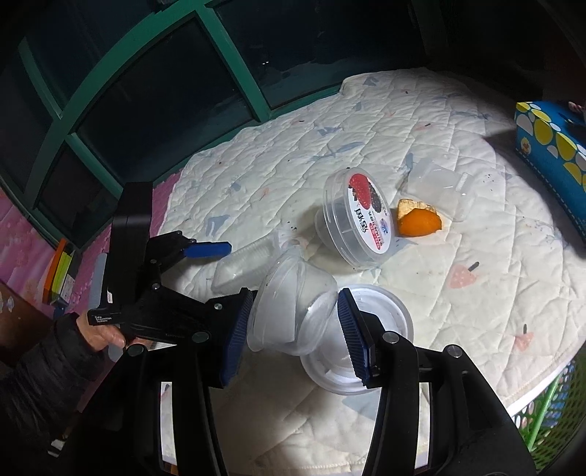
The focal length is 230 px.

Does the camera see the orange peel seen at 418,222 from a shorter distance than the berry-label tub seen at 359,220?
No.
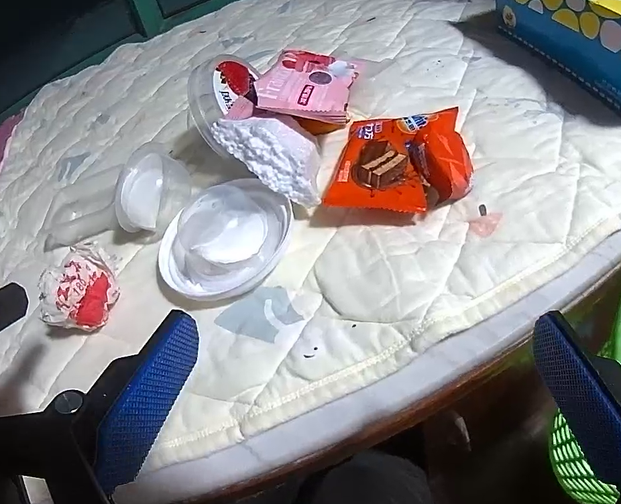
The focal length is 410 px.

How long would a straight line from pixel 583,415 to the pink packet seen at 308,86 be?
distance from pixel 583,415 to the pink packet seen at 308,86 is roughly 255 mm
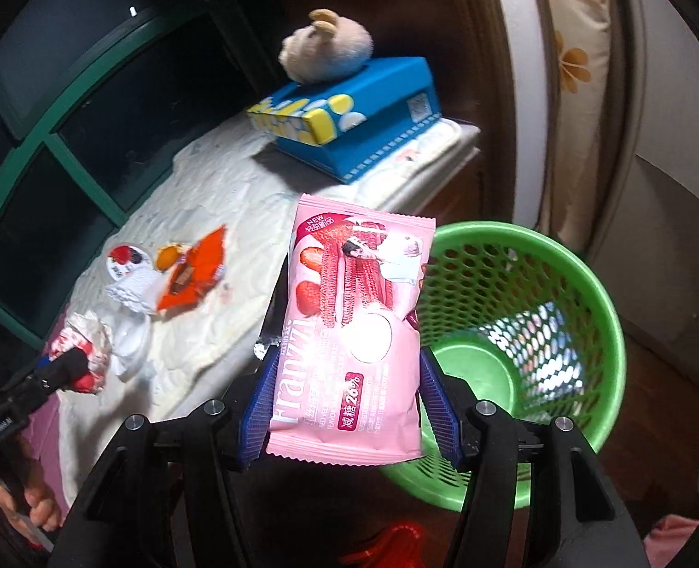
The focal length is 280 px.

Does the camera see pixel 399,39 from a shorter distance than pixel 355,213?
No.
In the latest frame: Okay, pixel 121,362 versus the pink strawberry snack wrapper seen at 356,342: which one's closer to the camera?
Weighing pixel 121,362 against the pink strawberry snack wrapper seen at 356,342 for camera distance, the nearer is the pink strawberry snack wrapper seen at 356,342.
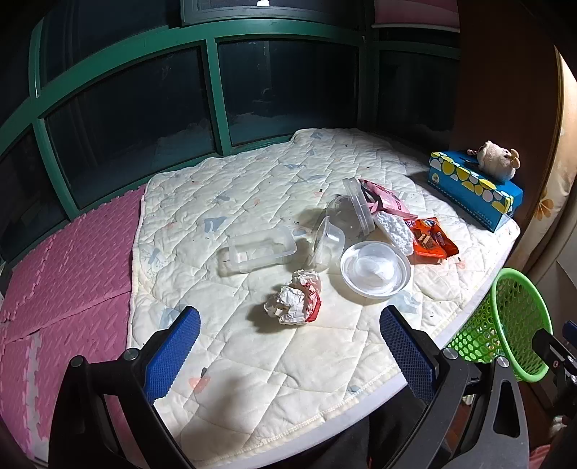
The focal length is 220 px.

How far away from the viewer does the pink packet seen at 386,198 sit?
The pink packet seen at 386,198 lies at roughly 300 mm from the camera.
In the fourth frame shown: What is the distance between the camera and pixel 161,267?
Pixel 161,267 has a depth from the camera of 311 mm.
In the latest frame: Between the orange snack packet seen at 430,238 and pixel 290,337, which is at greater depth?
Checking the orange snack packet seen at 430,238 against pixel 290,337, the farther from the camera turns out to be the orange snack packet seen at 430,238.
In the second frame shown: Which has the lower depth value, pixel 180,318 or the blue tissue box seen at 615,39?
Of pixel 180,318 and the blue tissue box seen at 615,39, the one in front from the camera's view is pixel 180,318.
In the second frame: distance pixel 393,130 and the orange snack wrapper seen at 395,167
The vector from pixel 393,130 to the orange snack wrapper seen at 395,167 has a length of 35 mm.
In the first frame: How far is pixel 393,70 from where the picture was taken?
Looking through the camera, pixel 393,70 is about 488 mm away.
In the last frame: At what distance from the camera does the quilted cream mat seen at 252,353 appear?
The camera is separated from the quilted cream mat seen at 252,353 by 215 mm.
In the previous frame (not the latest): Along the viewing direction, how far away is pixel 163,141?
The depth at pixel 163,141 is 628 mm.
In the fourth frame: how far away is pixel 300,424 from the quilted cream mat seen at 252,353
The segment joining the quilted cream mat seen at 252,353 and pixel 300,424 has a length of 91 mm.
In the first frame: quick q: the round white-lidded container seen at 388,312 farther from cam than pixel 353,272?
No.
